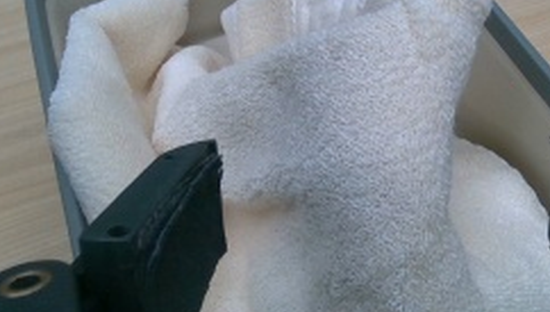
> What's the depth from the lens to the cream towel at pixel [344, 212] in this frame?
About 133mm.
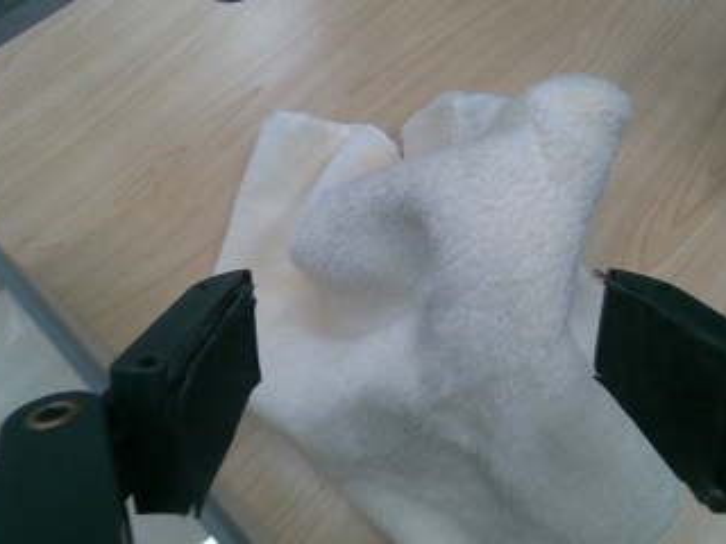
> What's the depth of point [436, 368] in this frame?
About 185mm.
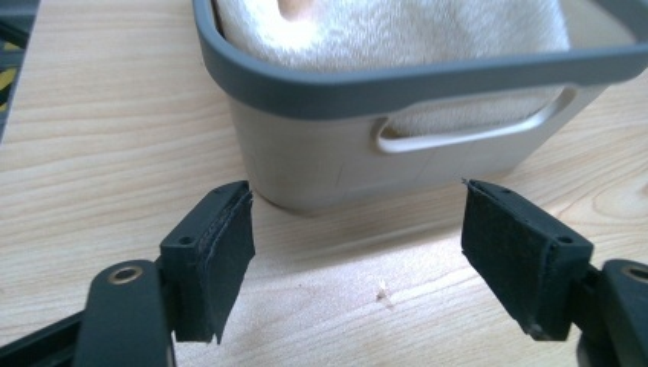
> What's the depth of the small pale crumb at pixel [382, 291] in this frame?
About 150mm.
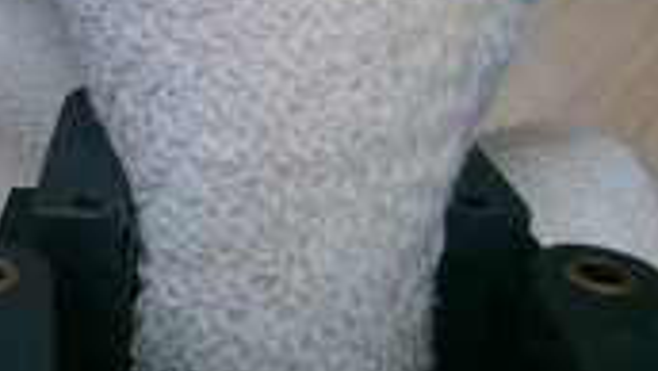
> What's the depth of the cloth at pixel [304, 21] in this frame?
About 77mm.
